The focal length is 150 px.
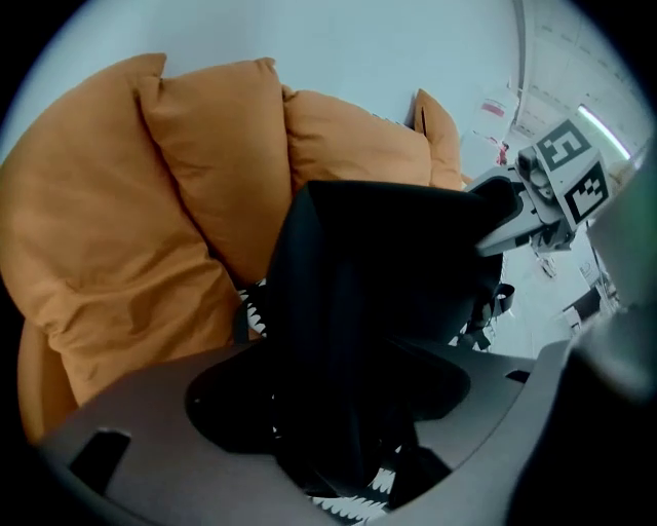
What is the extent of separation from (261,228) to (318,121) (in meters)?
0.183

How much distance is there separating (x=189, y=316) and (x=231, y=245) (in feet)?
0.355

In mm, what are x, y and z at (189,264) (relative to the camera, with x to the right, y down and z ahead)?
(-171, 2, 149)

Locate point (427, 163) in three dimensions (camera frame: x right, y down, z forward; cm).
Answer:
(30.0, -30.7, 38.6)

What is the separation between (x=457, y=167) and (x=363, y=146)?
555mm

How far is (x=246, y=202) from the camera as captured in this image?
6.96 inches

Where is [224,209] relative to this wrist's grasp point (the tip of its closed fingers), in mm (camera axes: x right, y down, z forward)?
(-138, -119, 52)

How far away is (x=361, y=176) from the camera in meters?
0.241

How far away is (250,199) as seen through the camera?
179mm

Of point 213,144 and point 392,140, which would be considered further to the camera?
point 392,140

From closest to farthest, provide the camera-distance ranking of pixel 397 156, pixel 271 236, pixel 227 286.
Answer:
pixel 227 286 < pixel 271 236 < pixel 397 156

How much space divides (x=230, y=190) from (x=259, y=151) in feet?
0.196

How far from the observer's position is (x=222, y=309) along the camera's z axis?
18.0 centimetres

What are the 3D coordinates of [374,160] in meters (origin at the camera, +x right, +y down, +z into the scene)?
(0.077, -0.182, 0.242)

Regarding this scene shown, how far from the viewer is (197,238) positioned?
161 millimetres

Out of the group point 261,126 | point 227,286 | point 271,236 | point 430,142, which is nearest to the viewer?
point 261,126

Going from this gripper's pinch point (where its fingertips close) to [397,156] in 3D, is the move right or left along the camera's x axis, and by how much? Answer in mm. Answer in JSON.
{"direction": "right", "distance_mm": 132}

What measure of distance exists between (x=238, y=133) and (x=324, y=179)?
0.135 meters

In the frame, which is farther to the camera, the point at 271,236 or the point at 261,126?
the point at 271,236

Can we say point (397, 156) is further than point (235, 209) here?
Yes

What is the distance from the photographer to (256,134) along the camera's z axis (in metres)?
0.143

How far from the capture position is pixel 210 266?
176mm

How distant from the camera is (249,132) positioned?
0.451ft

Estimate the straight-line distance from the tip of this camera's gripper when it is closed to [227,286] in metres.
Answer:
0.181

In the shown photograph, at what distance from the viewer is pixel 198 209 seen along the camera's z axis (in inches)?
5.74

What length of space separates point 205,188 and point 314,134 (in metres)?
0.166
